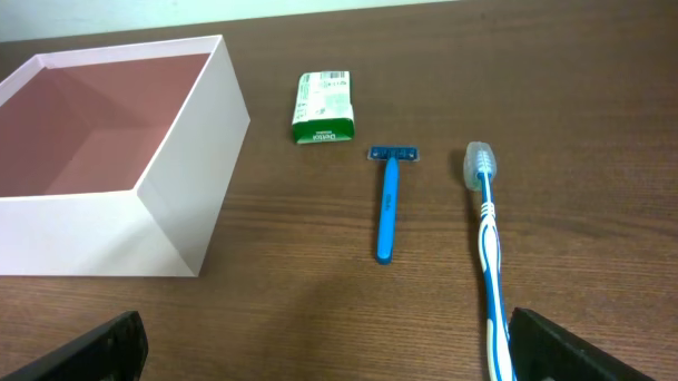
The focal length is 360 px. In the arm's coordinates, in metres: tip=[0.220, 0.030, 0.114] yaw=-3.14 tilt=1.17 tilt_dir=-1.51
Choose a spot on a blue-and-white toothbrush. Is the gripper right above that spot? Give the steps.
Blue-and-white toothbrush: at (481, 166)
Spot straight below the gripper: below the image
Error right in the image ≈ 0.106 m
Error up in the image ≈ 0.163 m
Image right, in the arm's axes = (cos(yaw), sin(yaw)) = (cos(-3.14), sin(-3.14)) = (-1.000, -0.002)
Image up, in the arm's axes = (-sin(yaw), cos(yaw)) = (0.002, -1.000)
Move = error right × image right + error up × image up = 0.106 × (-1.000, -0.002) + 0.163 × (0.002, -1.000) = (-0.106, -0.163) m
New position = tip + move = (0.220, 0.030) + (-0.106, -0.163) = (0.114, -0.133) m
Length of the move = √((-0.106)² + (-0.163)²) = 0.194 m
Lined up (within 0.02 m)? 0.194 ≥ 0.02, so no
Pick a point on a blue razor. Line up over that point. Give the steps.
Blue razor: at (392, 154)
Spot straight below the gripper: below the image
Error right in the image ≈ 0.045 m
Error up in the image ≈ 0.201 m
Image right, in the arm's axes = (cos(yaw), sin(yaw)) = (cos(-3.14), sin(-3.14)) = (-1.000, -0.002)
Image up, in the arm's axes = (-sin(yaw), cos(yaw)) = (0.002, -1.000)
Move = error right × image right + error up × image up = 0.045 × (-1.000, -0.002) + 0.201 × (0.002, -1.000) = (-0.045, -0.201) m
New position = tip + move = (0.220, 0.030) + (-0.045, -0.201) = (0.175, -0.171) m
Length of the move = √((-0.045)² + (-0.201)²) = 0.206 m
Lined up already (within 0.02 m)? 0.206 ≥ 0.02, so no
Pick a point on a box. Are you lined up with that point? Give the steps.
Box: at (105, 134)
Spot straight below the gripper: below the image
Error right in the image ≈ -0.265 m
Error up in the image ≈ 0.288 m
Image right, in the arm's axes = (cos(yaw), sin(yaw)) = (cos(-3.14), sin(-3.14)) = (-1.000, -0.002)
Image up, in the arm's axes = (-sin(yaw), cos(yaw)) = (0.002, -1.000)
Move = error right × image right + error up × image up = -0.265 × (-1.000, -0.002) + 0.288 × (0.002, -1.000) = (0.266, -0.287) m
New position = tip + move = (0.220, 0.030) + (0.266, -0.287) = (0.486, -0.257) m
Length of the move = √(0.266² + (-0.287)²) = 0.391 m
Lined up (within 0.02 m)? 0.391 ≥ 0.02, so no
